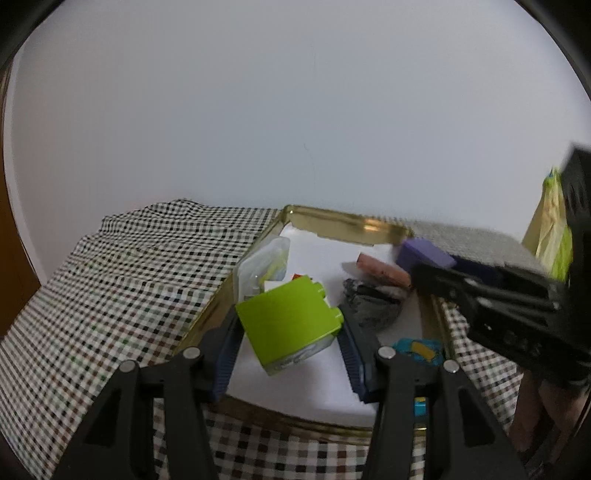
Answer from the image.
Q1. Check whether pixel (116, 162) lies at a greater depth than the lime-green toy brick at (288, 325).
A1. Yes

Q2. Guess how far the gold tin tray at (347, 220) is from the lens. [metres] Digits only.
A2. 0.329

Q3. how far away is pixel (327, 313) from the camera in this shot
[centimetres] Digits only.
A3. 10.1

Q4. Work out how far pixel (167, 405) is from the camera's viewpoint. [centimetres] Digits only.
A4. 4.9

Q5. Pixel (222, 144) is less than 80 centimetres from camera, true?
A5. Yes

